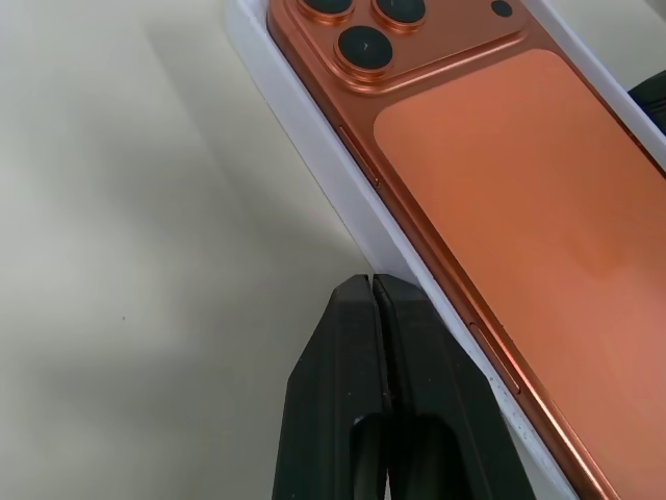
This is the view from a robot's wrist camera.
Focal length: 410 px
<question>Need depth of the white box at (311, 167) from the camera.</question>
<answer>10.5 centimeters.</answer>
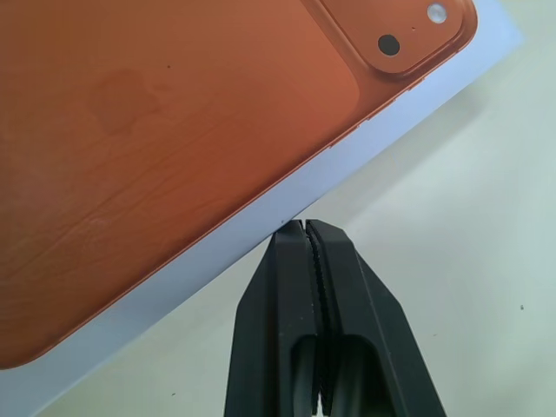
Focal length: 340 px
<question>Need depth of the lid at (157, 130) from the camera.</question>
<answer>9.7 centimeters.</answer>
